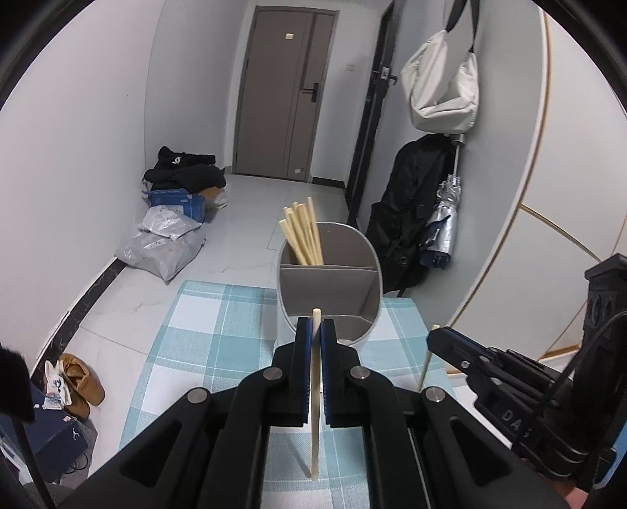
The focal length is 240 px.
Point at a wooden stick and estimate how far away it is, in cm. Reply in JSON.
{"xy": [288, 232], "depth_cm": 24.6}
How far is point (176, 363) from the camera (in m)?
0.269
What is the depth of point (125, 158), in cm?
81.5
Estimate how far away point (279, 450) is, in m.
0.209
